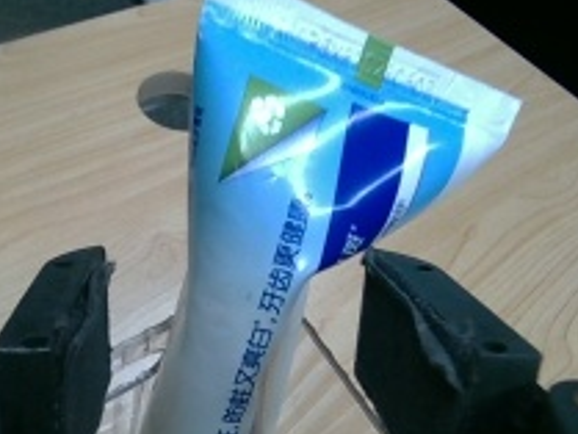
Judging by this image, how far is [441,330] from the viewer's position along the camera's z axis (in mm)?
84

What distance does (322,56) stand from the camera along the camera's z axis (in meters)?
0.097

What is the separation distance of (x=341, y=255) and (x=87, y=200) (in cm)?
22.4

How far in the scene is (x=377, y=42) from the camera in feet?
0.328

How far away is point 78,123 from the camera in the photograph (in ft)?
1.015

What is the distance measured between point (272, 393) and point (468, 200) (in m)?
0.276

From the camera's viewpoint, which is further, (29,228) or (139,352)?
(29,228)

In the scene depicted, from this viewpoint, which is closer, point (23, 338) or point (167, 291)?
point (23, 338)

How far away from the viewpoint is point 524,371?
0.076 metres

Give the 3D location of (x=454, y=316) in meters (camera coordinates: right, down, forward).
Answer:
(0.022, 0.014, 0.085)

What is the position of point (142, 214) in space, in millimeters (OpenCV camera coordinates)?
(-71, -1, 285)

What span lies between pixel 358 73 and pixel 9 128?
0.826 feet

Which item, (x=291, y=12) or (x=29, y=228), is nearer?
(x=291, y=12)

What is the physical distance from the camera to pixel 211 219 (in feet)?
0.311

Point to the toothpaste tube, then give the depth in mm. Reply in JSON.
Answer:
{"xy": [283, 305], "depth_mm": 90}

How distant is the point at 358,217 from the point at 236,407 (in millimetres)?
41

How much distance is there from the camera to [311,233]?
8.5 centimetres

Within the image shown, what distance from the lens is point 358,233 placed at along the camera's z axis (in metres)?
0.083
